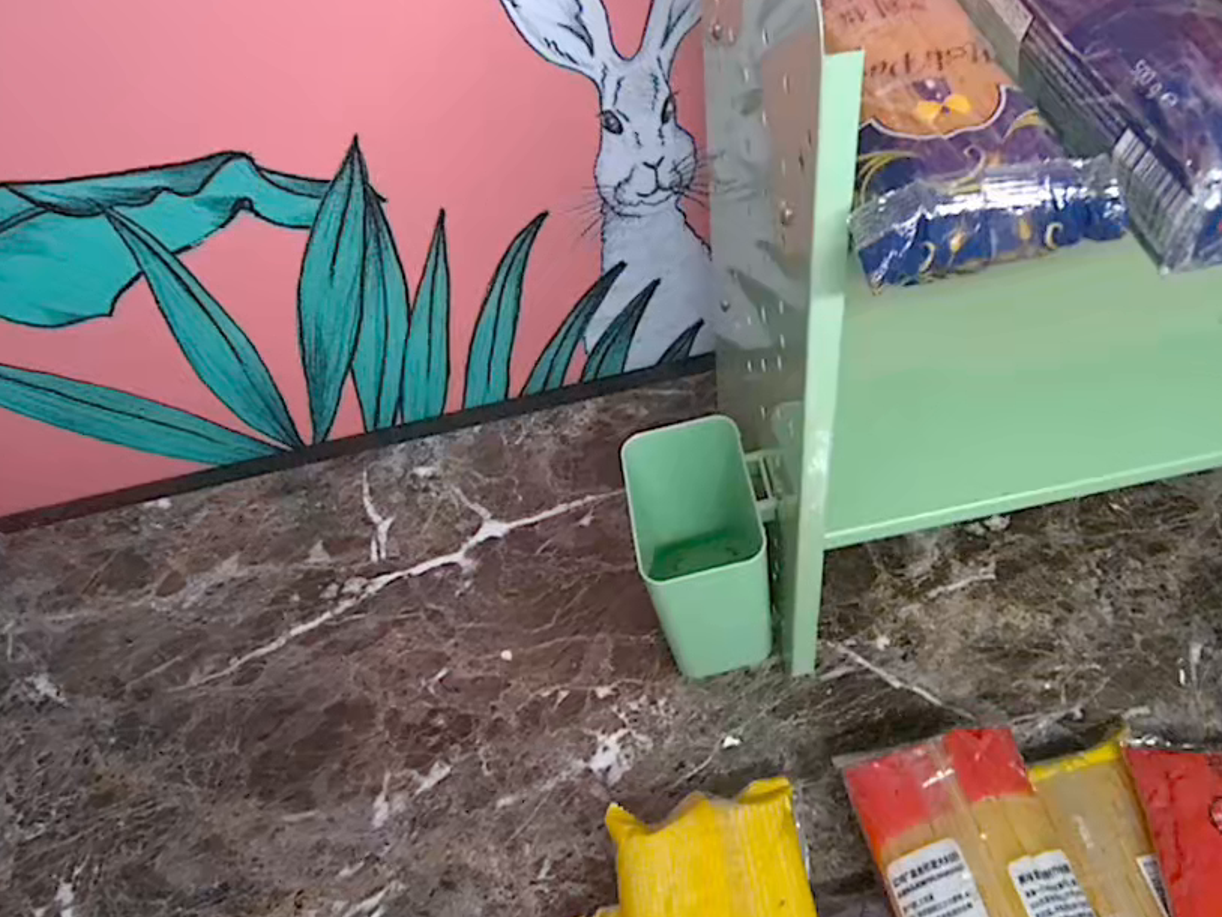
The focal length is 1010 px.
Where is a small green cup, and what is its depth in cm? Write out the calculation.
Position in the image: (689, 499)
Endpoints: (671, 426), (730, 669)
Size in pixels = √((730 − 671)² + (669 − 426)²) = 250 px
True size ≈ 12.3 cm
Distance = focal length × true size ÷ size in pixels = 1010 × 12.3 ÷ 250 = 49.7 cm
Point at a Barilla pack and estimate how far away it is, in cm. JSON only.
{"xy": [1159, 78], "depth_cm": 31.7}
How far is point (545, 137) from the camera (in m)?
0.60
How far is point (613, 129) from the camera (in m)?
0.60
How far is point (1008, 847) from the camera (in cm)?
44.9
